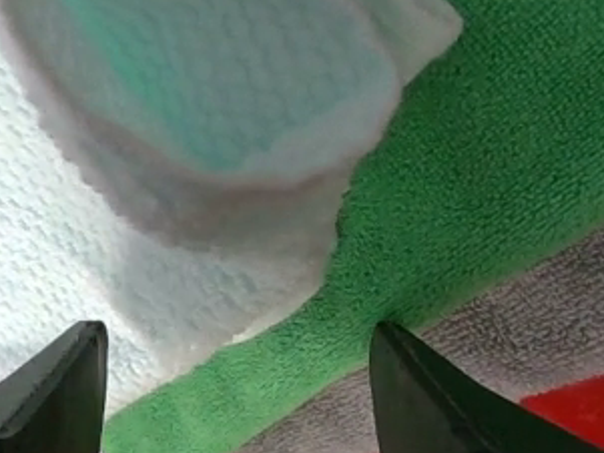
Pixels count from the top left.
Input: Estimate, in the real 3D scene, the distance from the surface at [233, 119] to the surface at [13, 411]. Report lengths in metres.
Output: The surface at [13, 411] lies at a distance from the surface at [233, 119] of about 0.05 metres.
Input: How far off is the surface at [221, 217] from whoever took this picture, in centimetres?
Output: Relative to the camera, the surface at [221, 217] sits at a depth of 12 centimetres.
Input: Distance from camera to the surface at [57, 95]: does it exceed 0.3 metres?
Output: no
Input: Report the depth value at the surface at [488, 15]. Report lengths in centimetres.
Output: In camera coordinates, the surface at [488, 15] has a depth of 11 centimetres.
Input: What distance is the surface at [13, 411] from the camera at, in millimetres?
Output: The camera is separated from the surface at [13, 411] by 97 millimetres.
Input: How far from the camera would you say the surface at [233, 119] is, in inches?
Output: The surface at [233, 119] is at a depth of 4 inches.
